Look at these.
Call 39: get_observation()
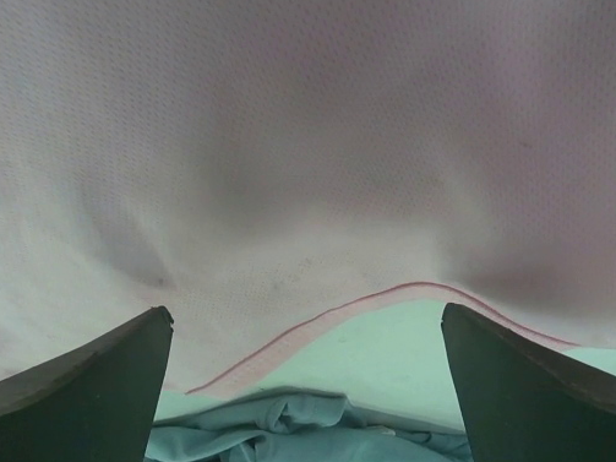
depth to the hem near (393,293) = 18cm
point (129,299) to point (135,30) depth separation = 8cm
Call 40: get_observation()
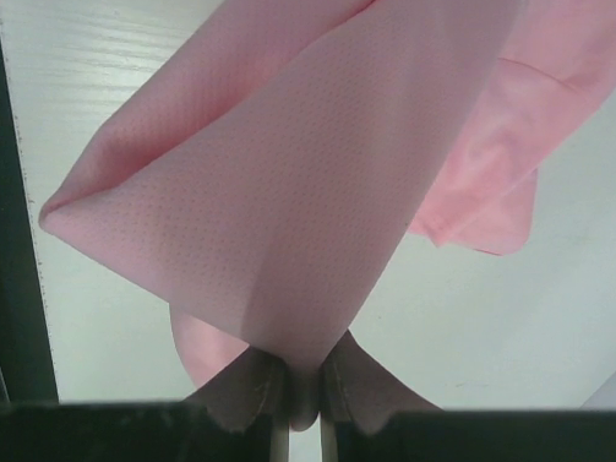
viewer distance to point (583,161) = 37cm
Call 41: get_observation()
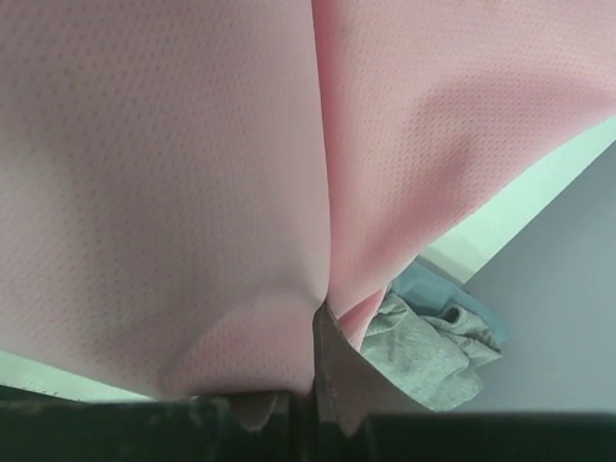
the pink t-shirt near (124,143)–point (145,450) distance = 7cm
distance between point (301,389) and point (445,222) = 8cm
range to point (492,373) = 43cm
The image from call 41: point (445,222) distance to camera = 15cm
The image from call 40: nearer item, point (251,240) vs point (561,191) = point (251,240)
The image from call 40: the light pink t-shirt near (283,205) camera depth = 12cm
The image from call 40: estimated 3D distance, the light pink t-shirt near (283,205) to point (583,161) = 33cm
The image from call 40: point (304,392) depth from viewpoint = 11cm
